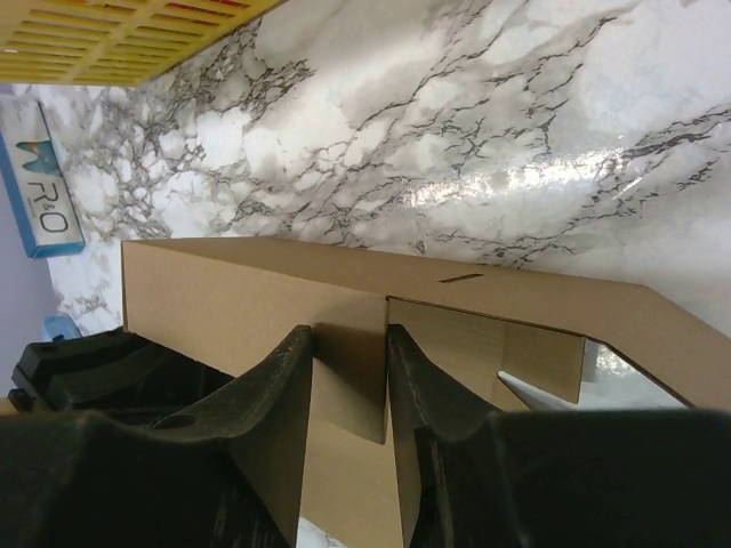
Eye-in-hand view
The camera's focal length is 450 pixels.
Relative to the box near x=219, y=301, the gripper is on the right.
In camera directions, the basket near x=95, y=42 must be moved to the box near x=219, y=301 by 10.1 centimetres to the right, 14.6 centimetres down and 8.2 centimetres back.
